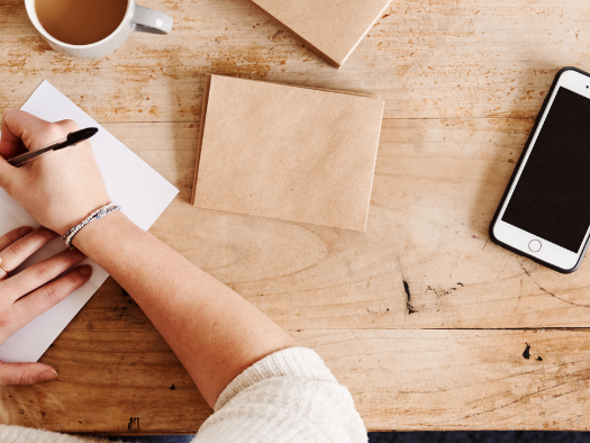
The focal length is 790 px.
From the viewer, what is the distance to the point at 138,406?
2.64 feet

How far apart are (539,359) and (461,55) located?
13.1 inches

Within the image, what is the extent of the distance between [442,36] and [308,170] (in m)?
0.20

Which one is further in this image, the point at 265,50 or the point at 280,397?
the point at 265,50

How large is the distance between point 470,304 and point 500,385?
0.09m

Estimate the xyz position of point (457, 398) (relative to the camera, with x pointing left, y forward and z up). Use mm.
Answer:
(-170, 823, -186)

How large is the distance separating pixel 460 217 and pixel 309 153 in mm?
174

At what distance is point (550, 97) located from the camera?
863mm

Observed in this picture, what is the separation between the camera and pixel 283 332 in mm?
794

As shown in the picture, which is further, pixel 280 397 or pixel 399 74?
pixel 399 74

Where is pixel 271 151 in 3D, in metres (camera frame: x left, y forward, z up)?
(0.03, 0.84, 0.07)

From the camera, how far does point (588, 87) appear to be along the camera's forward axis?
0.86 meters

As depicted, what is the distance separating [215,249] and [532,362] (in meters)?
0.35

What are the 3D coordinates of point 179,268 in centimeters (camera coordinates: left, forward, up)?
(12, 79, -5)

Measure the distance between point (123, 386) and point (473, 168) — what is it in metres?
0.44

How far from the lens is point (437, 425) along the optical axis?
0.83 metres

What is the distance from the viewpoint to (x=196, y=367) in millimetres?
779

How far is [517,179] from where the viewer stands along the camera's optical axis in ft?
2.80

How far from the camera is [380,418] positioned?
0.82m

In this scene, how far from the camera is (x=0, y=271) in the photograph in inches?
31.4
